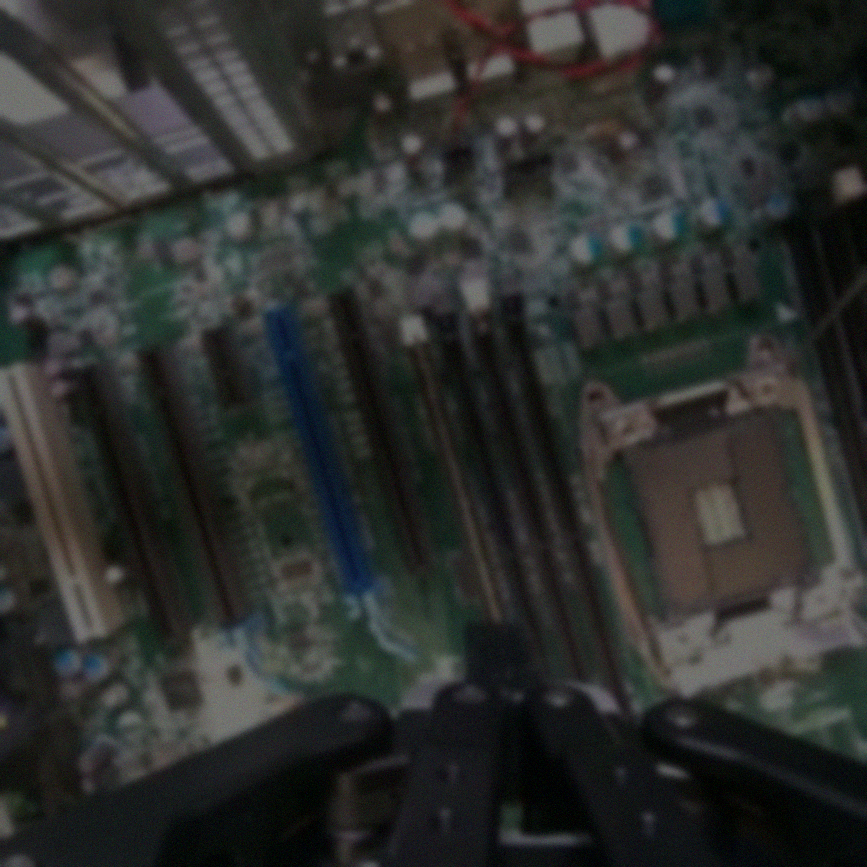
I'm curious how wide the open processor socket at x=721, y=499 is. 3.0 inches.
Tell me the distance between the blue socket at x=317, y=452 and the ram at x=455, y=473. 1.7 inches.
